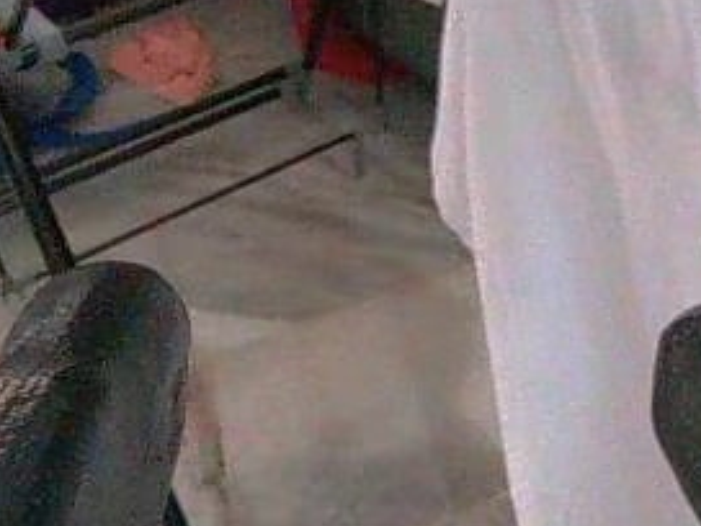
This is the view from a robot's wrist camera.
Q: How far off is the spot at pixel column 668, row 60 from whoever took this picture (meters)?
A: It's about 0.313 meters away.
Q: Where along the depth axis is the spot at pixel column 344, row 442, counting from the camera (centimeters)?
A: I'd estimate 104.1 centimeters.
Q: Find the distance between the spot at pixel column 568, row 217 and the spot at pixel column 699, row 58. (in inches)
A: Roughly 3.7 inches in a straight line.
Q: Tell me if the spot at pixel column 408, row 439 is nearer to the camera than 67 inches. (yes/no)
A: Yes
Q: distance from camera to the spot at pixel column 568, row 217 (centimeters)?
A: Maybe 38.0 centimeters.
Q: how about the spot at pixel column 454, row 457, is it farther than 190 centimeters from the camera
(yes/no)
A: No
